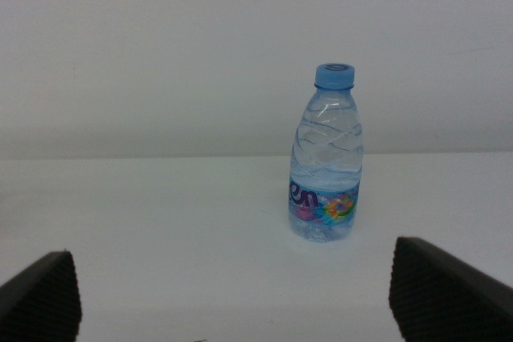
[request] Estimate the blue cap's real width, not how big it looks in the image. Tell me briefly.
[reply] I'd say 3.0cm.
